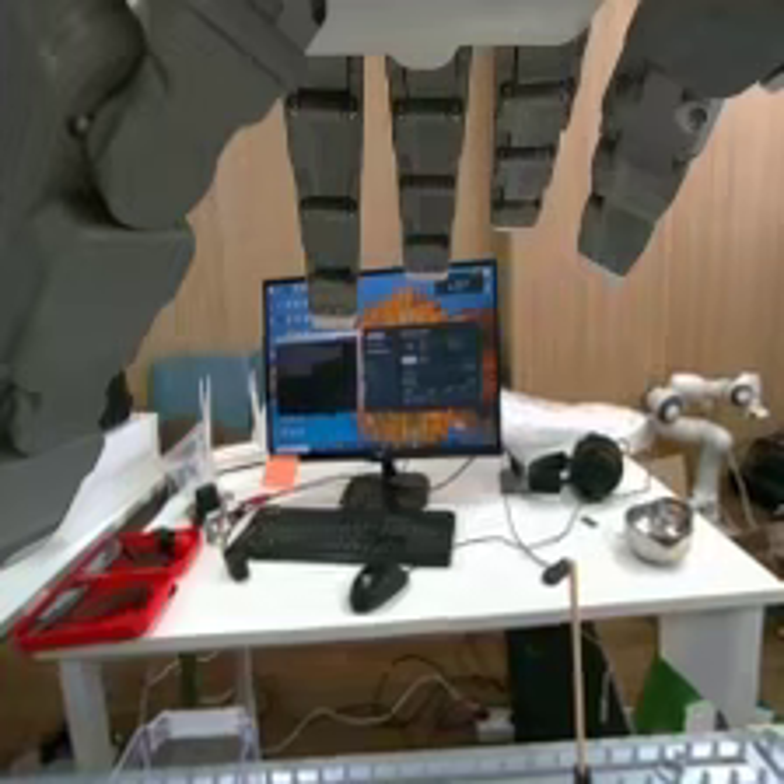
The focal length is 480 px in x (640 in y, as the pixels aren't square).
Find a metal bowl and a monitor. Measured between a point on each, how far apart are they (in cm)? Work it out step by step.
Metal bowl: at (656, 533), depth: about 81.9 cm
Monitor: at (418, 372), depth: about 108.7 cm
Difference across the image: about 45.3 cm
Depth difference = 108.7 - 81.9 = 26.8 cm
Distance = sqrt(difference across the image^2 + depth difference^2) = sqrt(45.3^2 + 26.8^2) = 52.6 cm
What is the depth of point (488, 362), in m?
1.063
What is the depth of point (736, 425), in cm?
279.1
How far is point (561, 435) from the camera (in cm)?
115.2
